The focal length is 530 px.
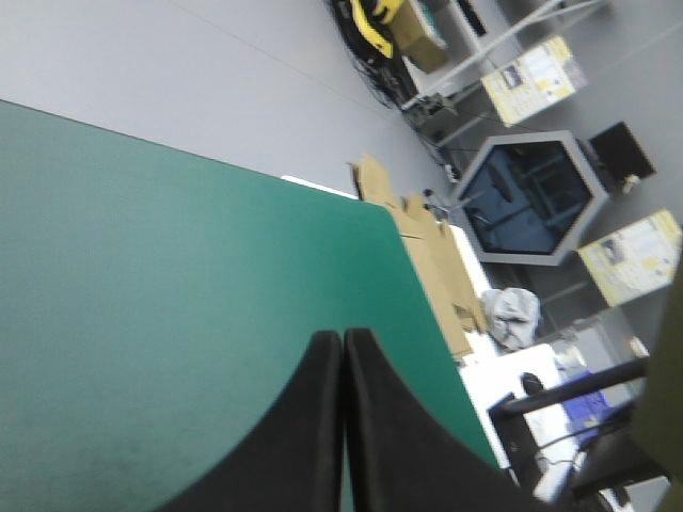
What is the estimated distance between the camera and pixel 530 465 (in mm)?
1077

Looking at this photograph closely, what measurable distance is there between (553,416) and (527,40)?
9.102 ft

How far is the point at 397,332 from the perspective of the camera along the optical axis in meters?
0.778

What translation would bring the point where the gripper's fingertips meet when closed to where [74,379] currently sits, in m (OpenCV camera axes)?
(-0.197, 0.080, 0.276)

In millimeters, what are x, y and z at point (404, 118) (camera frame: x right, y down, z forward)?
(444, -728, 3457)

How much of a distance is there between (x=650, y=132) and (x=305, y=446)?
11.234 feet

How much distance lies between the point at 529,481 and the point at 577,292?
2244 millimetres

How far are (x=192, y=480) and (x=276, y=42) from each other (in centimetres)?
232.9

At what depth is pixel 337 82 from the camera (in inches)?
111.64

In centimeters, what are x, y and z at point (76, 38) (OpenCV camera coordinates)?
(-72.0, -52.8, 147.3)

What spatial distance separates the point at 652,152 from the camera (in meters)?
2.948

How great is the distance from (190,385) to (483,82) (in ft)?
10.682

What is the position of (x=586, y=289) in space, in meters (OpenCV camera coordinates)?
(1.417, 0.341, 3.024)

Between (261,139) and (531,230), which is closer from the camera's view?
(261,139)

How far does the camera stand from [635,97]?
3.033 m

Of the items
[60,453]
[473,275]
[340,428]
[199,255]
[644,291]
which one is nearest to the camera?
[340,428]

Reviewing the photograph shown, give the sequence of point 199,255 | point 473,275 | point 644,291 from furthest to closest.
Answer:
point 644,291 → point 473,275 → point 199,255

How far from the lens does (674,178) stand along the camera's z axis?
9.401ft

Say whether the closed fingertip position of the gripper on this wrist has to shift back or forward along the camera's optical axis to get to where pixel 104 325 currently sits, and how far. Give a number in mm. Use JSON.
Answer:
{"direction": "forward", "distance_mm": 310}

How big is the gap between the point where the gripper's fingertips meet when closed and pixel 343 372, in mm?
23

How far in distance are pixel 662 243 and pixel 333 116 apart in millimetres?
1763

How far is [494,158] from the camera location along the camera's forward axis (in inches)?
120.99

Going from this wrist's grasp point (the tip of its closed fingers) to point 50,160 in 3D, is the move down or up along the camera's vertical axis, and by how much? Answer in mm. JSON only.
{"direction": "up", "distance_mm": 92}

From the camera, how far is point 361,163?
1410 mm

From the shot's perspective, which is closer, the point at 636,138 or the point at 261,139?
the point at 261,139

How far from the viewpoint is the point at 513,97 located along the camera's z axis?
126.83 inches
